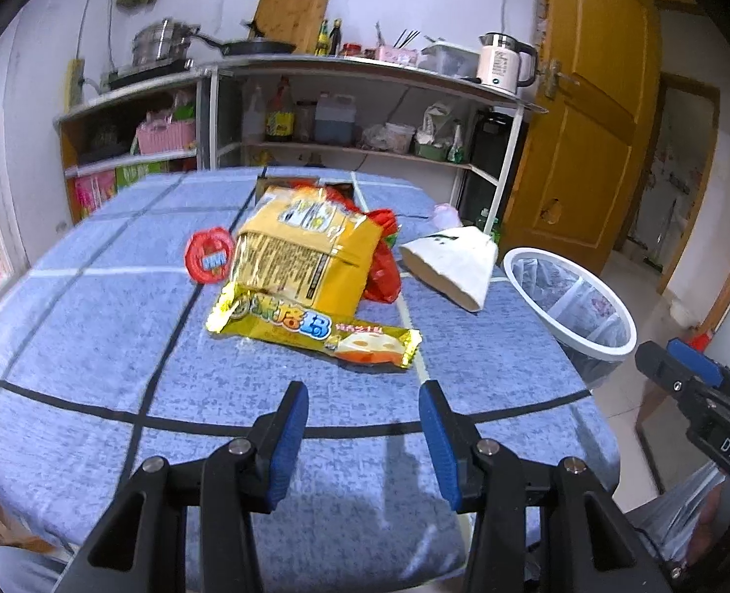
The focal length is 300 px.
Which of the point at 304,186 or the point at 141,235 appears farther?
the point at 141,235

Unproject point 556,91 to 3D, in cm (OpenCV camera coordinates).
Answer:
(73.8, -80.4, 78.6)

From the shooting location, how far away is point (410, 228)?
1.242 ft

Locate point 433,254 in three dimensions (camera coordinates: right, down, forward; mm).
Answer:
(62, -39, 268)

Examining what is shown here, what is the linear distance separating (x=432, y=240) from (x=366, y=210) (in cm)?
15.9

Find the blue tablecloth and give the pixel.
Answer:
(96, 346)

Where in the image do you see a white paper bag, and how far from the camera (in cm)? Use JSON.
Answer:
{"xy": [452, 265], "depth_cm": 26.0}

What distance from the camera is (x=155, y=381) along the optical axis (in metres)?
0.143

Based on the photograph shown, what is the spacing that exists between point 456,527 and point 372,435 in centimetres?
6.6

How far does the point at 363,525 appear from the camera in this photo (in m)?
0.103

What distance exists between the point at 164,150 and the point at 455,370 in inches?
42.14

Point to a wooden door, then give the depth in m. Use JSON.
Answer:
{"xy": [588, 134], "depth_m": 0.889}

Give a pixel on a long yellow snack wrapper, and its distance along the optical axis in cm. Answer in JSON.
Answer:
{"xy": [312, 328], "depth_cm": 17.3}

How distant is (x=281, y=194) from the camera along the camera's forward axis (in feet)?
0.756

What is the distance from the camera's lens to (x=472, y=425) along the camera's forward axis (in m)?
0.087

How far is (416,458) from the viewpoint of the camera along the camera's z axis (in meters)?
0.136

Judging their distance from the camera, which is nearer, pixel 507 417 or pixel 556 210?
pixel 507 417

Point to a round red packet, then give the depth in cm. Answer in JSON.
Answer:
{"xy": [209, 257], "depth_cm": 22.1}

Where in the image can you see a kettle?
(502, 63)

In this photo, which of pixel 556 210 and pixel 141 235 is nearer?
pixel 141 235

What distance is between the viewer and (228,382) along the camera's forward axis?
0.511 ft

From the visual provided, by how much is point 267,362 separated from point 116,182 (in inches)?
48.48

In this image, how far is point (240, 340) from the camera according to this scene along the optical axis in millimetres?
184
